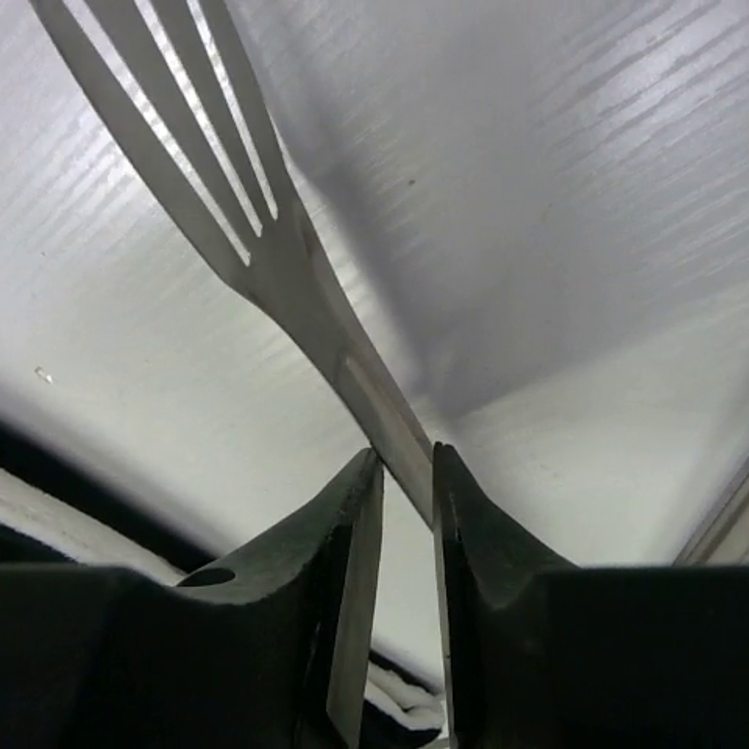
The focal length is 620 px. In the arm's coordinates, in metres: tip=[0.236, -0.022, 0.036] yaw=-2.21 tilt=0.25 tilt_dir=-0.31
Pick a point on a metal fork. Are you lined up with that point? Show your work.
Metal fork: at (236, 208)
Going straight down, the gripper lands at: (412, 428)
Error right in the picture: about -0.034 m
Error up in the picture: about 0.058 m
Picture right, in the arm's axes = (cos(yaw), sin(yaw)) = (cos(-2.21), sin(-2.21)) = (-0.597, -0.803)
Picture up, in the arm's axes = (-sin(yaw), cos(yaw)) = (0.803, -0.597)
Move = error right * picture right + error up * picture up = -0.034 * (-0.597, -0.803) + 0.058 * (0.803, -0.597) = (0.067, -0.007) m
Target = tip + move = (0.236, -0.022) + (0.067, -0.007) = (0.303, -0.029) m
Distance to move = sqrt(0.067^2 + (-0.007)^2) = 0.067 m
Lined up (within 0.02 m)? 0.067 >= 0.02, so no
